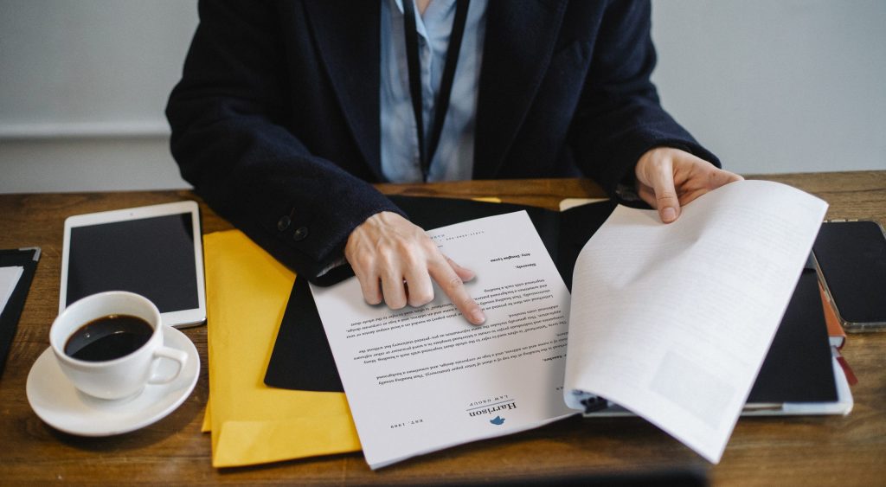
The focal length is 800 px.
Input: Let's figure out how wide the white coffee cup at (x=117, y=368) is. Use m.
Output: 0.086 m
Input: What is the real-world size of the white saucer at (x=103, y=411) at its longest in m?
Output: 0.132 m
Input: Distance between the white saucer at (x=103, y=411) and the yellow envelope at (x=247, y=360) please
Use m.
Output: 0.120 m
Input: What's the camera's distance to the yellow envelope at (x=247, y=360) in m?
Output: 0.689 m
